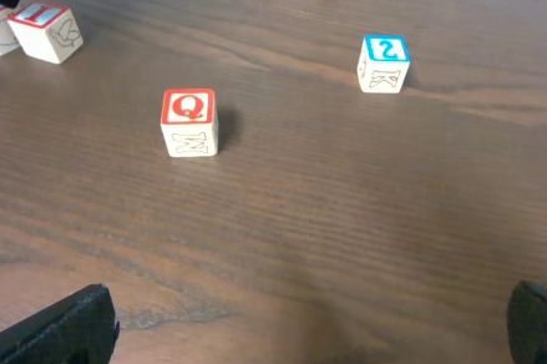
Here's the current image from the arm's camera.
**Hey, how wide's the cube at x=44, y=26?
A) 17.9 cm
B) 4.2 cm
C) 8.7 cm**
B

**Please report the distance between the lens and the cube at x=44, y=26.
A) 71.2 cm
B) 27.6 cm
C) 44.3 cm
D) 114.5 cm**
B

